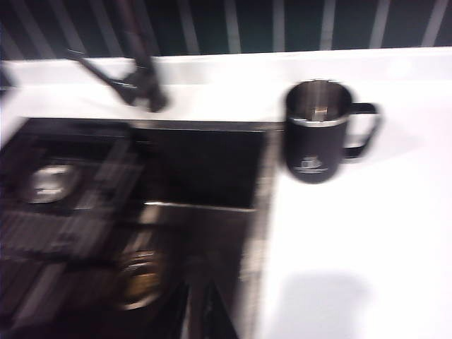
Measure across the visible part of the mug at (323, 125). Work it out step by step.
Real size ~ 12.3 cm
Edges: (293, 174), (347, 89)
Apparent size = sqrt((347 - 293)**2 + (174 - 89)**2) = 101 px
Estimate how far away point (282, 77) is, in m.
0.578
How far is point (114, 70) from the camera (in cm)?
62.1
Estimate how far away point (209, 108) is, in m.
0.567
